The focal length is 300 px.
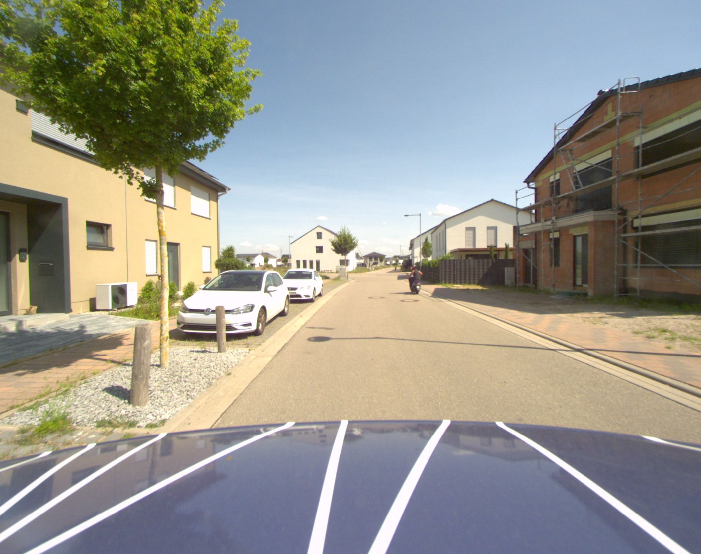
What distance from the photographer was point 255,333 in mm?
6517

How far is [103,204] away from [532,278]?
1895 cm

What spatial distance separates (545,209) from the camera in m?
13.8

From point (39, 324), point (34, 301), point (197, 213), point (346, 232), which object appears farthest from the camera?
point (346, 232)

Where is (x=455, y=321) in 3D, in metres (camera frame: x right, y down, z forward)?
(3.02, 1.27, 8.78)

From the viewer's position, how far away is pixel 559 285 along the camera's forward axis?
48.1 feet

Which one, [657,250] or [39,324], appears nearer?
[39,324]

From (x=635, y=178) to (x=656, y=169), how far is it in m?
1.01

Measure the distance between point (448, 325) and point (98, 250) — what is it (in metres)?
10.9

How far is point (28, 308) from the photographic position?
23.8 feet

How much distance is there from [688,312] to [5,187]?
58.9ft

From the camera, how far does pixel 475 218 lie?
29940 mm

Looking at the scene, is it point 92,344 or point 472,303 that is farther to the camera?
point 472,303

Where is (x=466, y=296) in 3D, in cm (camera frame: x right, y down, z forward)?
(564, 92, 1488)

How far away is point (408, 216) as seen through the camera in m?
29.3

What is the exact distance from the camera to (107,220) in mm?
9577

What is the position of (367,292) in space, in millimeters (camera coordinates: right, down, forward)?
(1055, 960, 18944)

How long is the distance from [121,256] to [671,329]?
603 inches

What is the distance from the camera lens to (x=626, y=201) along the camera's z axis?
10910 mm

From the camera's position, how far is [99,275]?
926 cm

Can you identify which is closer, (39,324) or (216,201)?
(39,324)

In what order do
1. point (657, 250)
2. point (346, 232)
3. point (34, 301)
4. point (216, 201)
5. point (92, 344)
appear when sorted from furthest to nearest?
point (346, 232), point (216, 201), point (657, 250), point (34, 301), point (92, 344)

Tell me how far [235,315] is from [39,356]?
3.51m
